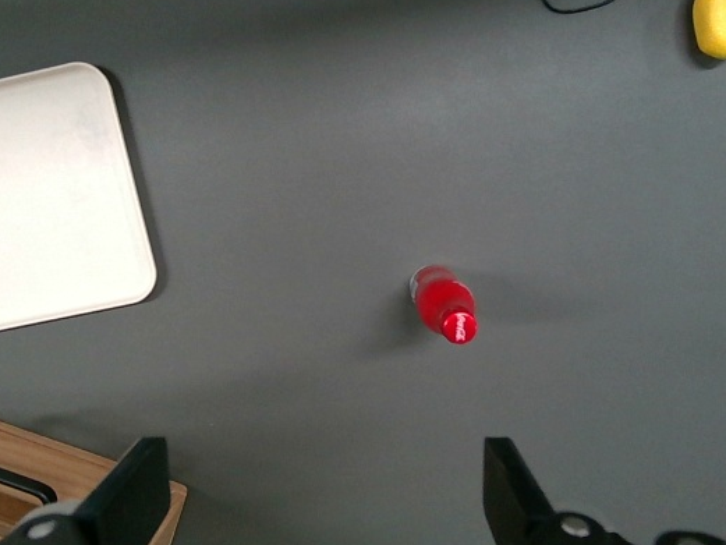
In camera coordinates, point (317, 427) has a depth of 25 inches.
The camera is separated from point (599, 85) by 23 inches.
Between point (145, 57) and point (162, 78), the distance is 1 inch.
distance from point (255, 172) to point (599, 85) is roughly 15 inches
In camera coordinates, point (140, 293) has a depth of 24 inches.
The image puts point (145, 57) at a depth of 22 inches.
Taking depth into account, point (317, 427) and point (585, 455) are 13 inches apart.
Point (585, 455) appears at a camera distance of 25 inches.
